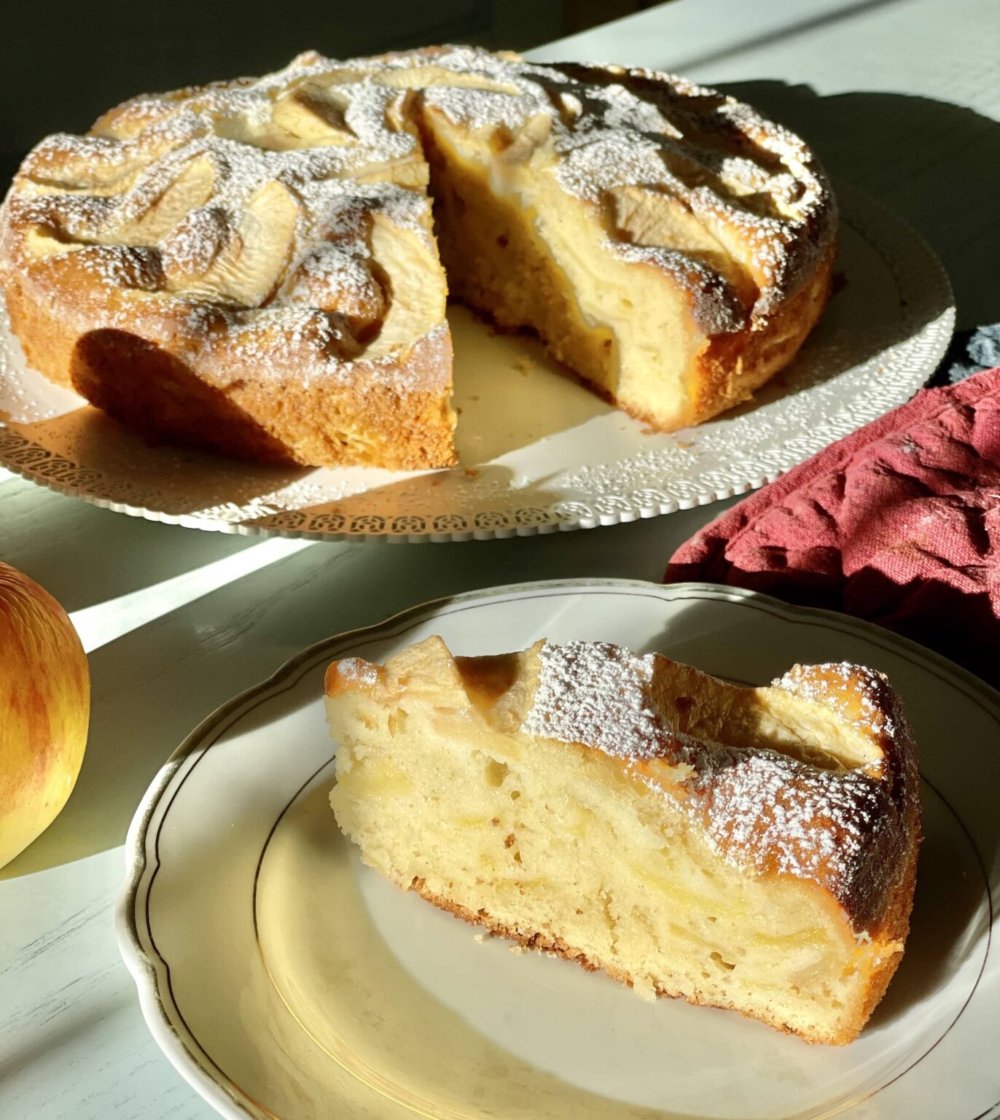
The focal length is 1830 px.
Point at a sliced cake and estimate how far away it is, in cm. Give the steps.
Location: (644, 818)
Endpoints: (331, 728), (912, 889)
Size in the image = sqrt((912 - 331)**2 + (889 - 728)**2) = 603 px
Real size ~ 11.5 cm
Distance from the camera = focal length * real size / size in the image = 1830 * 11.5 / 603 = 34.9 cm
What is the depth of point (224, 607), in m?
0.45
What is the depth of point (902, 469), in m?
0.43
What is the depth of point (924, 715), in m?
0.38
